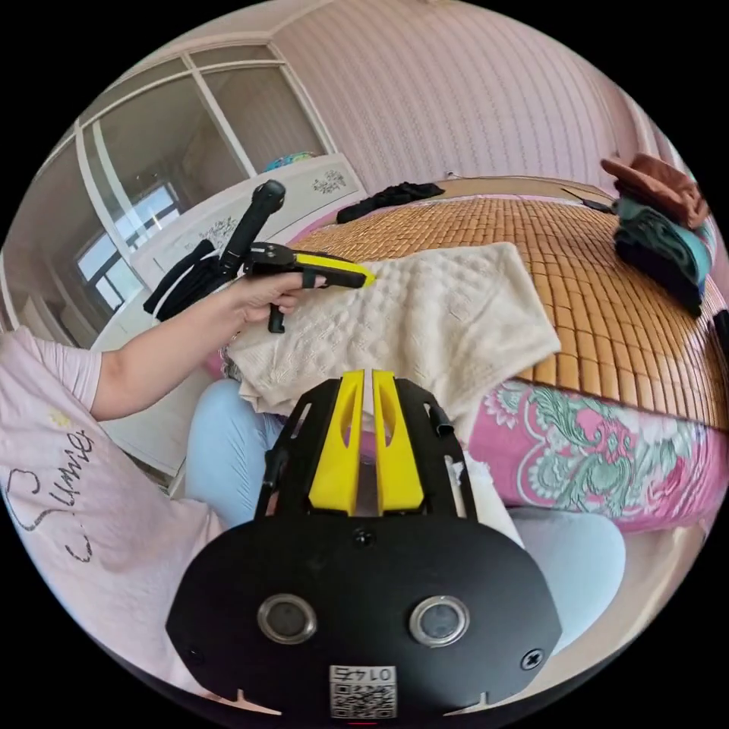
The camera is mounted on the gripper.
The surface at (x=449, y=231) — depth? Use centimetres. 48.1 centimetres
Pick the farther one: the surface at (x=540, y=334) or the surface at (x=315, y=257). the surface at (x=315, y=257)
Is it the case that the surface at (x=330, y=358) lies farther from the camera than the surface at (x=272, y=229)? Write 1 for yes and 0 for no. 0
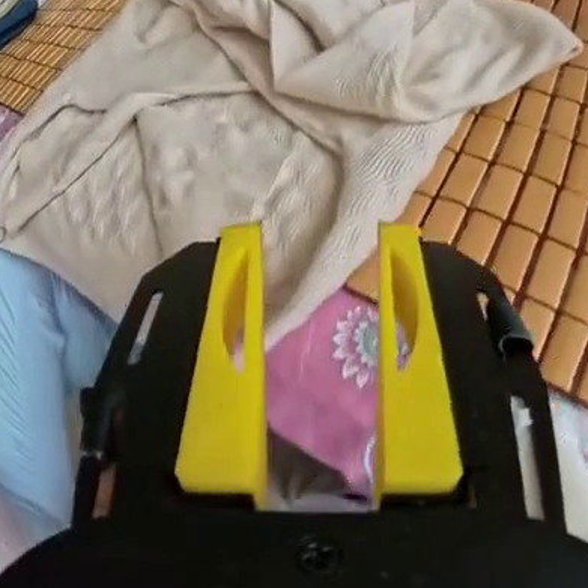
The surface at (x=506, y=125) — depth? Use centimetres. 28.2 centimetres
Pick the farther one: the surface at (x=209, y=406) or the surface at (x=349, y=542). the surface at (x=209, y=406)
Is it the case that the surface at (x=12, y=142) lies farther from the camera than the surface at (x=384, y=208)? Write 1 for yes and 0 for no. 1
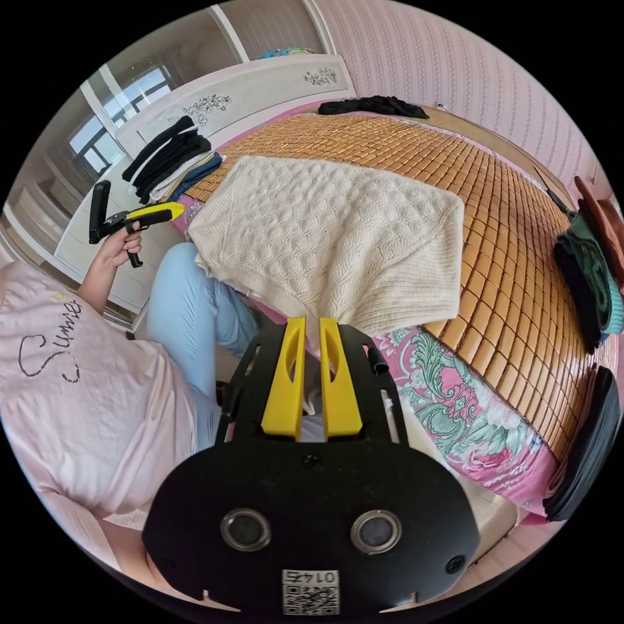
The surface at (x=448, y=333) — depth? Use centimetres. 18.1 centimetres
Pick the farther one: the surface at (x=386, y=232) or the surface at (x=272, y=381). the surface at (x=386, y=232)
Is it the case that the surface at (x=236, y=396) lies farther from the camera than the surface at (x=324, y=197)? Write 1 for yes and 0 for no. 0
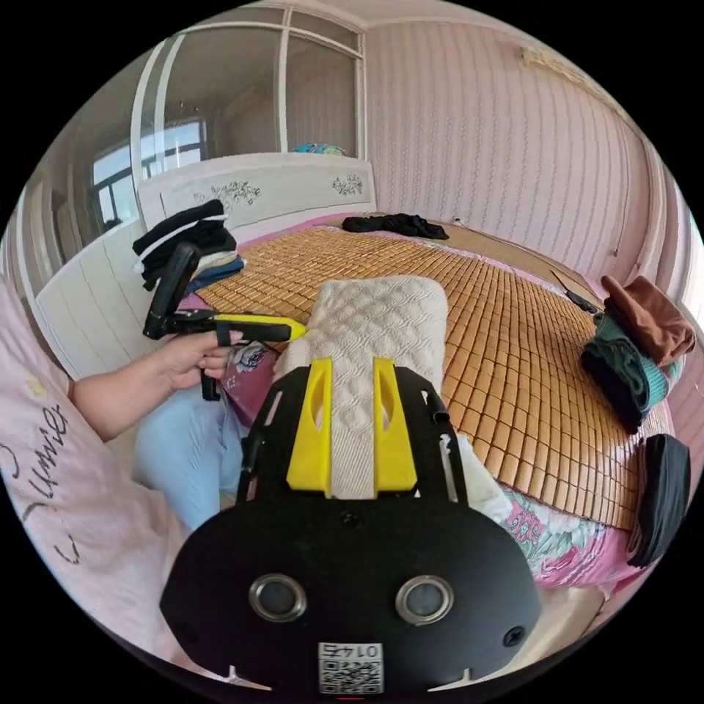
The surface at (x=485, y=206) — depth? Use centimetres. 124.9 centimetres
Pick the farther one: the surface at (x=427, y=268) or the surface at (x=386, y=232). the surface at (x=386, y=232)
Is it the case that the surface at (x=284, y=190) lies farther from the camera than the surface at (x=289, y=296)? Write 1 for yes and 0 for no. 1
